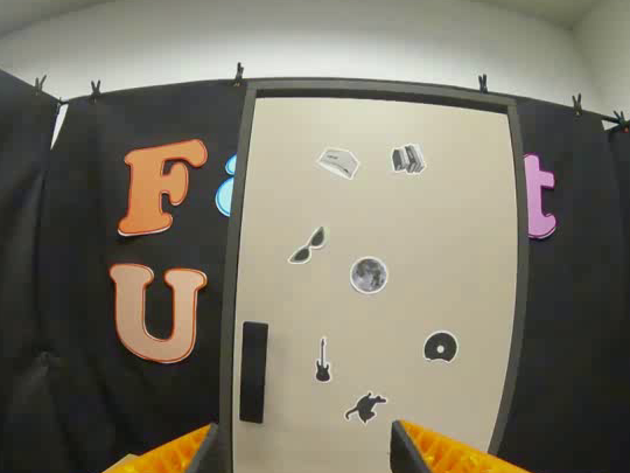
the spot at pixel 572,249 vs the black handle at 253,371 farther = spot at pixel 572,249
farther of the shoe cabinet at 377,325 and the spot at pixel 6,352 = spot at pixel 6,352
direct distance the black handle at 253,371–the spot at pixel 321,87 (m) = 0.44
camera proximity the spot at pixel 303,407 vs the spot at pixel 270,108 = spot at pixel 303,407
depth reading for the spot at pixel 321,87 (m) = 0.49
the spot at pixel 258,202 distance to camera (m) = 0.47
